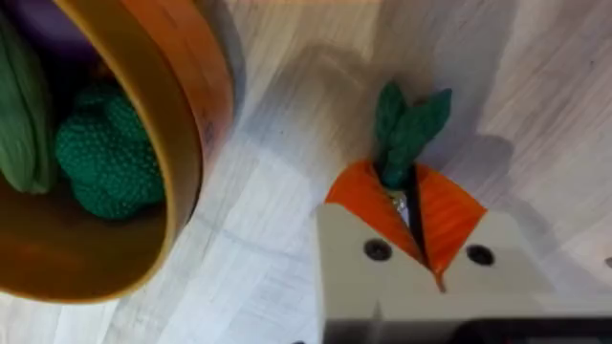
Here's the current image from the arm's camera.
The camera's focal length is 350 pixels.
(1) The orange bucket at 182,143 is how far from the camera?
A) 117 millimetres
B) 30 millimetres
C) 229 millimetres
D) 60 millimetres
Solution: A
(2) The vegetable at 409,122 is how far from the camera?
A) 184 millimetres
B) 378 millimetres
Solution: A
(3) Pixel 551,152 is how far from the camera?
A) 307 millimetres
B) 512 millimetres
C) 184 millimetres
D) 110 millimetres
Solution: C
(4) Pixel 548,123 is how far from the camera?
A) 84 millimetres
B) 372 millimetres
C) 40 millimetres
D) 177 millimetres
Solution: D
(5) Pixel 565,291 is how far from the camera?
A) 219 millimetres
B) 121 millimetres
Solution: A
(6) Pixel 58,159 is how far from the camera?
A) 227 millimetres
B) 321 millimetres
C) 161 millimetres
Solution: C
